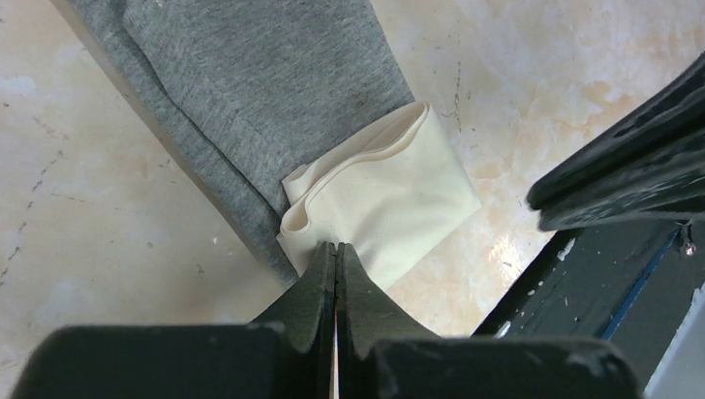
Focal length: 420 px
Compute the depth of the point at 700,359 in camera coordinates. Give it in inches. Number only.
12.0
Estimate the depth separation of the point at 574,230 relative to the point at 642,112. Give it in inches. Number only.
5.6
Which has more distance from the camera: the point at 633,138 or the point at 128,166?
point at 128,166
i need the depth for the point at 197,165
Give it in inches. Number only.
5.1
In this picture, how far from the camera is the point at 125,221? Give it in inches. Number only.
5.0
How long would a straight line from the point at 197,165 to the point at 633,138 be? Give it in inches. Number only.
4.7
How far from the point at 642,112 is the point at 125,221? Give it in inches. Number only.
5.6
